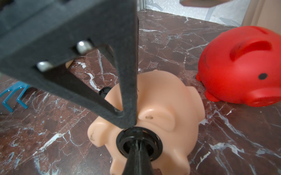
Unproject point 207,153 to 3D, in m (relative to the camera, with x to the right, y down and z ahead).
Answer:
(0.102, 0.088, 0.142)

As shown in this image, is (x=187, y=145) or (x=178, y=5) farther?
(x=178, y=5)

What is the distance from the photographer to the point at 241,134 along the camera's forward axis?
0.494 feet

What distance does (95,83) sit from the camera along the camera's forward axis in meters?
0.256

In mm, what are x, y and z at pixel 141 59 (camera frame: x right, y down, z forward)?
(14, -81, 295)

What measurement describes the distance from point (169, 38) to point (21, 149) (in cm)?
45.1

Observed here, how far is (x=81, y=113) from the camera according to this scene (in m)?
0.209

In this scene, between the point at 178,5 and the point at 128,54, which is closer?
the point at 128,54

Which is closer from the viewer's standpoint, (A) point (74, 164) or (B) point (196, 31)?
(A) point (74, 164)

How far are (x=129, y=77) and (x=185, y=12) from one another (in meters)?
0.575

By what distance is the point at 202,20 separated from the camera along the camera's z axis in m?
0.400

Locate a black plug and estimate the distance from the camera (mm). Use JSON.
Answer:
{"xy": [155, 142], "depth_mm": 86}

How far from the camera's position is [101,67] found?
0.295 m

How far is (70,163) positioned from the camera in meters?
0.156

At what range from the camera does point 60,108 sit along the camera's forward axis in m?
0.222

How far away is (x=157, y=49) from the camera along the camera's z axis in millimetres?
316

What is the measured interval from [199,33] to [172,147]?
15.17 inches

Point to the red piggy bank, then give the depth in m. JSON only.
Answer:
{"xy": [243, 68], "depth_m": 0.120}

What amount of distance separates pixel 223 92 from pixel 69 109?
29.1 cm
